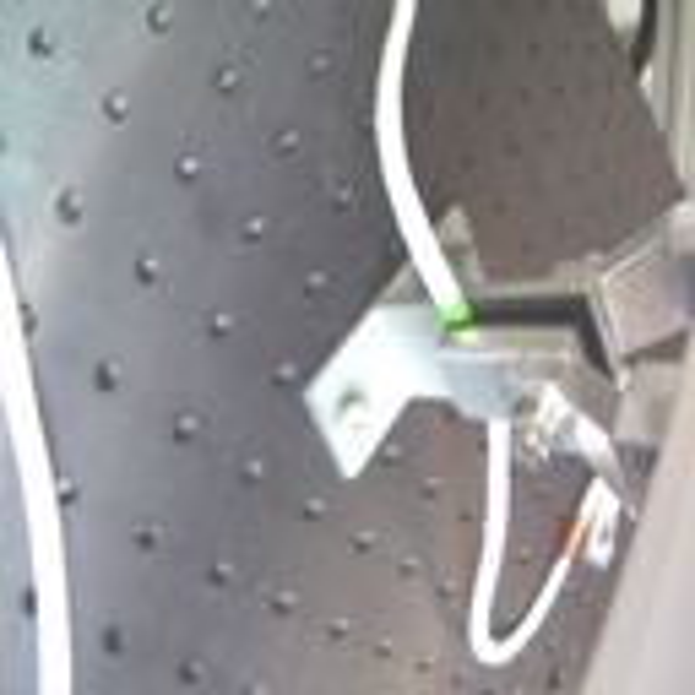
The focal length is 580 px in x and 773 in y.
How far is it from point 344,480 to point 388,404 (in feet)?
0.084

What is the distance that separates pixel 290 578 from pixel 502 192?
15.3cm

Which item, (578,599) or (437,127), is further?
(578,599)

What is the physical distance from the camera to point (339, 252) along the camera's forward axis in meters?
0.192

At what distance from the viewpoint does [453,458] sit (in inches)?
8.85

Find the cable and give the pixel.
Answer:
(409, 192)

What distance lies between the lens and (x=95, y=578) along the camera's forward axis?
0.462ft

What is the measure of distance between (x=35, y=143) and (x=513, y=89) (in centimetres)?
20.7

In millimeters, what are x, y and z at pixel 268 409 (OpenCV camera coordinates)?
(-23, 13, 176)

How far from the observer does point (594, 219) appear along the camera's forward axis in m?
0.298

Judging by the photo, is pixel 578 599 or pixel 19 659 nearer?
pixel 19 659

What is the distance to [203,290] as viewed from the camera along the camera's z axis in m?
0.163

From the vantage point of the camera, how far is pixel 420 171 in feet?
0.706

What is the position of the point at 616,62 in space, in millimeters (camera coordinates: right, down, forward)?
(173, -139, 326)

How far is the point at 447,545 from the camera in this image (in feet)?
0.732

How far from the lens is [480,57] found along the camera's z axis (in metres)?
0.240

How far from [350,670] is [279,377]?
82 millimetres

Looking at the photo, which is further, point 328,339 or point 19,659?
point 328,339
